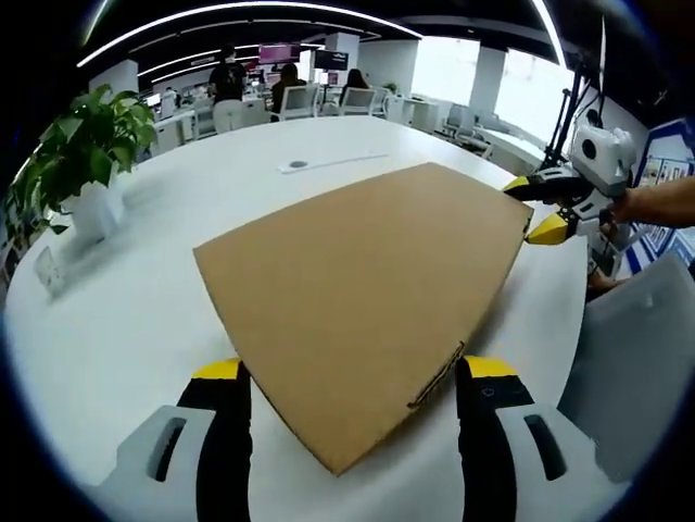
Which of the point at 505,179 or the point at 460,323 is the shorter distance from the camera?
the point at 460,323
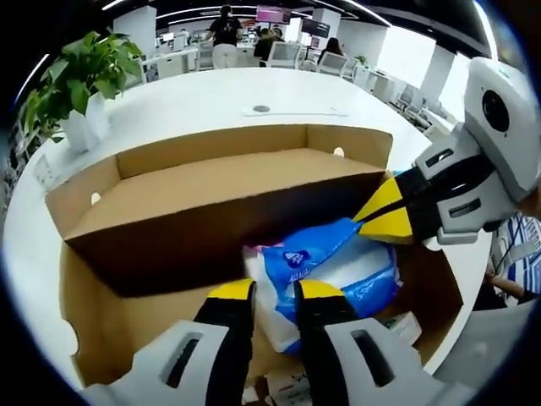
Which of the point at 323,130 or the point at 168,292 is the shorter distance from the camera?
the point at 168,292
